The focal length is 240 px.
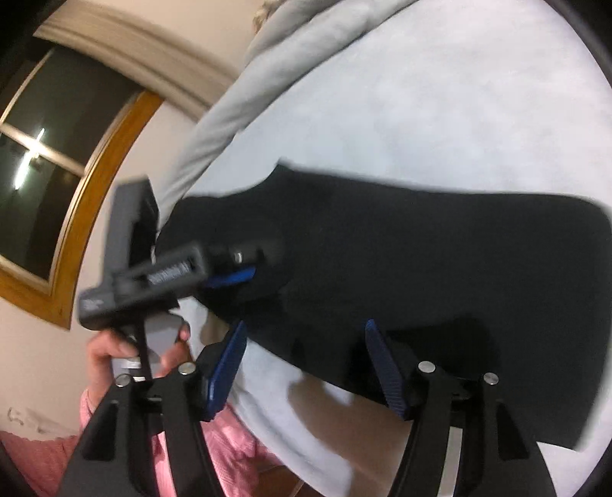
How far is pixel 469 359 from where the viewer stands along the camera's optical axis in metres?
0.114

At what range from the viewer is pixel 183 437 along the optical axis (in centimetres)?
3.9

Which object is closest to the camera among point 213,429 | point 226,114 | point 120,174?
point 213,429

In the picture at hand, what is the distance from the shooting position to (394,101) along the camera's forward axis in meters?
0.267

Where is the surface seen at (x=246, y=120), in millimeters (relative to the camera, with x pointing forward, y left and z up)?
(543, 158, 339)

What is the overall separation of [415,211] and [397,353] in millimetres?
135

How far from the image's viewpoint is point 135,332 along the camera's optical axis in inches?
5.53

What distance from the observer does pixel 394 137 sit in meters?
0.241

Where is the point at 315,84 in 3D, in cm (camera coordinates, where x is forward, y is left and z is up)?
(44.1, -2.1, 37.4)

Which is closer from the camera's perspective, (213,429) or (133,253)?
(133,253)

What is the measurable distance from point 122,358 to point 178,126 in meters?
1.251

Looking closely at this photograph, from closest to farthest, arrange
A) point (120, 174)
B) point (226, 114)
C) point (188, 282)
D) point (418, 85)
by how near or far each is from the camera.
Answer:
point (188, 282) → point (418, 85) → point (226, 114) → point (120, 174)

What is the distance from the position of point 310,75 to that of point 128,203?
0.568 metres

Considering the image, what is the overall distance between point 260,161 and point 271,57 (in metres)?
0.350

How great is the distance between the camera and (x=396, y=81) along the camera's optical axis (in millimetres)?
281

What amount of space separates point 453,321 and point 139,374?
0.238m

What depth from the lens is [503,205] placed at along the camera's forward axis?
0.134 m

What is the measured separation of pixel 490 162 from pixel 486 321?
0.459 feet

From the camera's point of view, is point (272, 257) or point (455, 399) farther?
point (272, 257)

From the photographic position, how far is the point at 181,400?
0.053 meters

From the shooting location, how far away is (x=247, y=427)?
201 millimetres

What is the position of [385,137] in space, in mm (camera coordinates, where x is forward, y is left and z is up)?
(250, -95, 135)

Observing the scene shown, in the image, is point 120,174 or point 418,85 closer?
point 418,85
